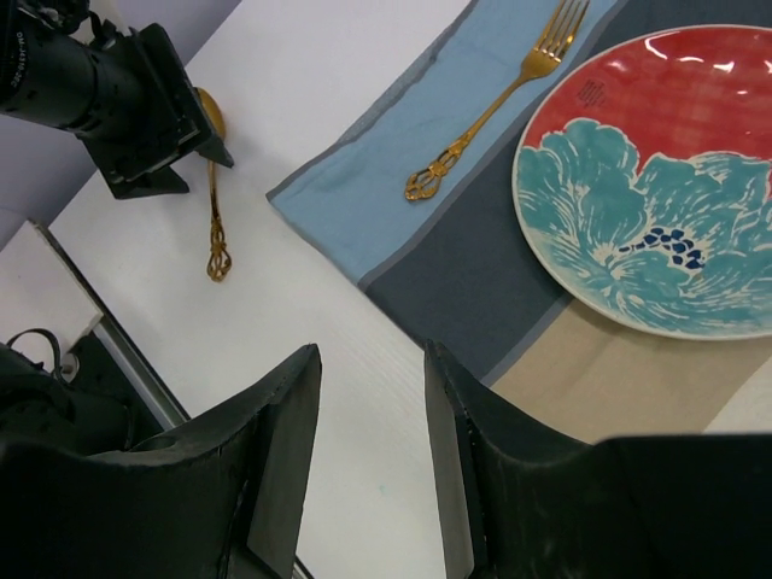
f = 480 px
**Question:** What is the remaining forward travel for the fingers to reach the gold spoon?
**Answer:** 20.7 centimeters

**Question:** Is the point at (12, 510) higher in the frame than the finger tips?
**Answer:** No

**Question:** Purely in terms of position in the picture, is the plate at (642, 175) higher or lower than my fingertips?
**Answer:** Higher

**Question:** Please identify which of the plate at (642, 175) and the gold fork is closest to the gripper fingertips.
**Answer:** The plate

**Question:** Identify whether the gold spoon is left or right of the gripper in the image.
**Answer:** Left

